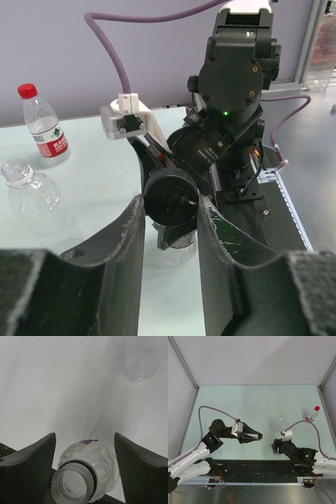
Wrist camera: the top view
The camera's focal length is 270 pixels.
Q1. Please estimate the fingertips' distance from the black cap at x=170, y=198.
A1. 1.0 cm

